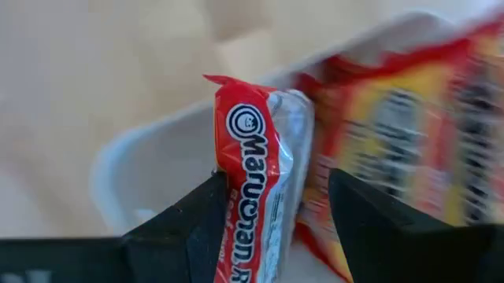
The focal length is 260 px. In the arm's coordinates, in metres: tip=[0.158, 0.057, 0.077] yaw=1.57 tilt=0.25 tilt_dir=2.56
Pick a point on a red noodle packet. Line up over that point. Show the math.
Red noodle packet: at (256, 196)
Spot straight below the gripper: (276, 186)
Offset right in the picture ≈ -0.009 m
Offset up in the picture ≈ -0.002 m
Picture right, in the arm's axes = (cos(yaw), sin(yaw)) = (cos(1.57), sin(1.57)) = (0.001, 1.000)
Picture up, in the arm's axes = (-sin(yaw), cos(yaw)) = (-1.000, 0.001)
Move = offset right × picture right + offset up × picture up = -0.009 × (0.001, 1.000) + (-0.002) × (-1.000, 0.001) = (0.002, -0.009) m
New position = tip + move = (0.158, 0.057) + (0.002, -0.009) = (0.160, 0.048) m
Length of the move = √(0.002² + (-0.009)²) = 0.009 m
Lined up to begin with (within 0.02 m)? 0.009 < 0.02, so yes
